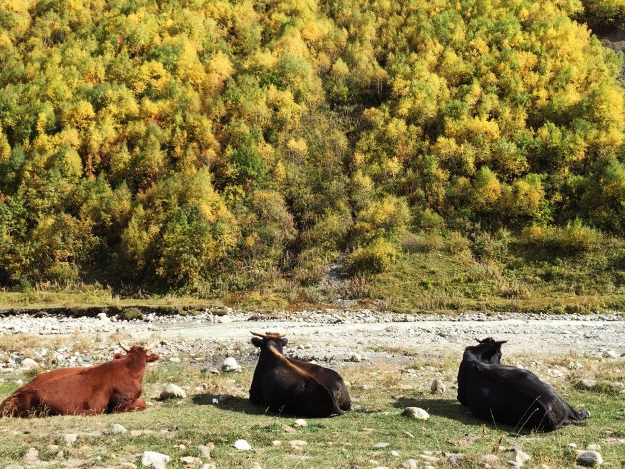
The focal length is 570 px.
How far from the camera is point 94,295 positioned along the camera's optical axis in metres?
36.1

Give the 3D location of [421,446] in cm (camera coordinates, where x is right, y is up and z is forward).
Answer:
(144, -281, 757)

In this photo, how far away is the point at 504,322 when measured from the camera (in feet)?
88.9

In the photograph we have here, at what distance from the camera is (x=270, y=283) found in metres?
37.1

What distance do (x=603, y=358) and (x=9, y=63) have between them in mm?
69879

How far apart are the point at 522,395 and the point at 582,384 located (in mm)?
3748

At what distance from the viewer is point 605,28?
62040 mm

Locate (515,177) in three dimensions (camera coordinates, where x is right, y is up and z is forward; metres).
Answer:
(15.82, 4.47, 44.63)

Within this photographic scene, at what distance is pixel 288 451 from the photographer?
7.21 metres

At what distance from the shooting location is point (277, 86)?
53772mm

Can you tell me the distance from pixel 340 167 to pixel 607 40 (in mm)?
35119

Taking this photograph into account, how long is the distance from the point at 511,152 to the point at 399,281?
16.2 m

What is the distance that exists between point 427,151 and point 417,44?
18.6 m

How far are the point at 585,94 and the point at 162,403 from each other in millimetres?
48371

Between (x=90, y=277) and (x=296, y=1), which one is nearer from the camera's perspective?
(x=90, y=277)

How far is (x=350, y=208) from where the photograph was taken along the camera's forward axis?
4346cm

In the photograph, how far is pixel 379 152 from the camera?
47.1 meters

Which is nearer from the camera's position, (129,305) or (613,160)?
(129,305)

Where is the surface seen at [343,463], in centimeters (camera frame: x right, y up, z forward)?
(36, -268, 666)

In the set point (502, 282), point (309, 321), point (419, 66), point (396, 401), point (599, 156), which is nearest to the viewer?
point (396, 401)

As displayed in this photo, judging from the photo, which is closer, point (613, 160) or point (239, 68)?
point (613, 160)

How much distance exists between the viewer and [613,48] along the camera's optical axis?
195 ft

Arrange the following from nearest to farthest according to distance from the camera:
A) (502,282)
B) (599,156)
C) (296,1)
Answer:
(502,282)
(599,156)
(296,1)
